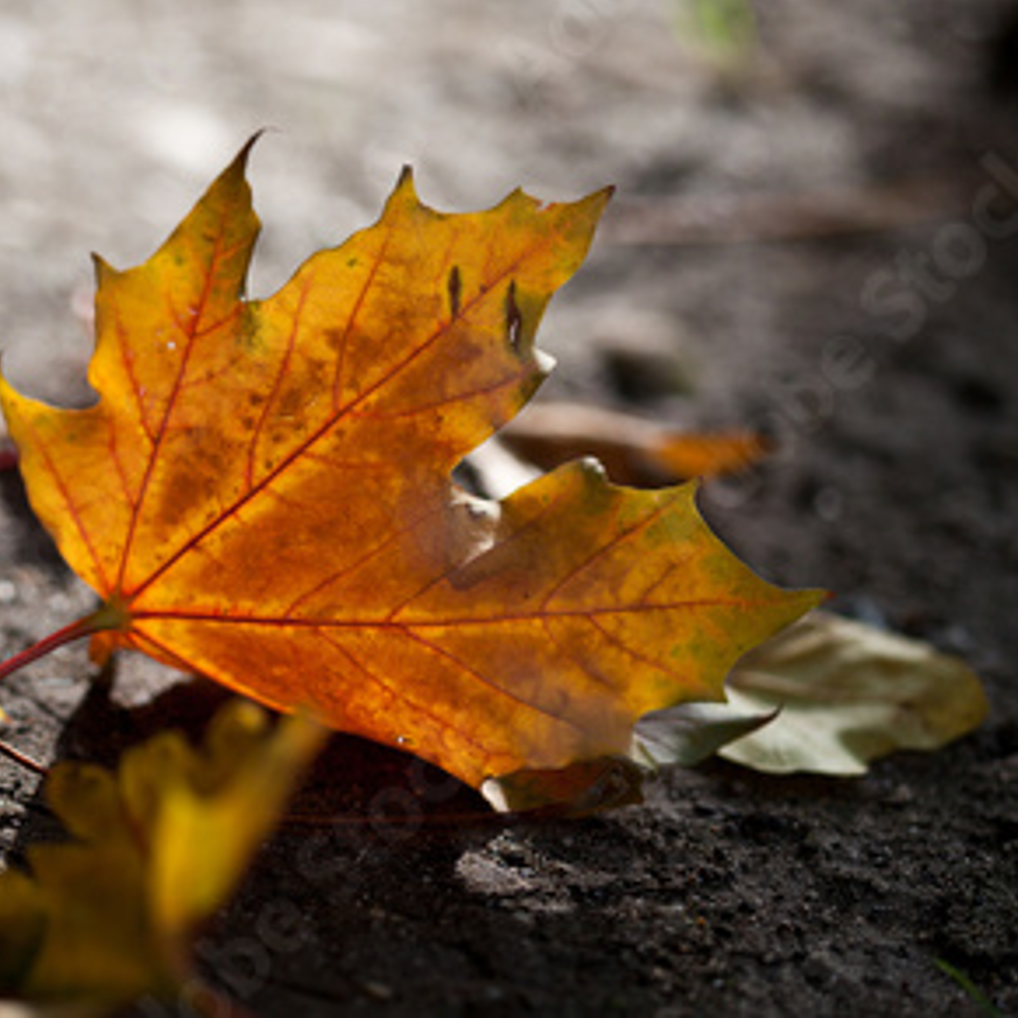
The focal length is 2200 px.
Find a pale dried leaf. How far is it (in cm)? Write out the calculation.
Pixel: (848, 697)
Opposite edges: (732, 701), (981, 690)
Apparent size = sqrt((981 - 732)^2 + (701 - 690)^2) = 249 px
Physical size: about 3.7 cm
Depth = focal length * physical size / apparent size = 2200 * 3.7 / 249 = 32.7 cm
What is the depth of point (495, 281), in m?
0.284
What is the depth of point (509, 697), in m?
0.284
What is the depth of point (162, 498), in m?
0.299
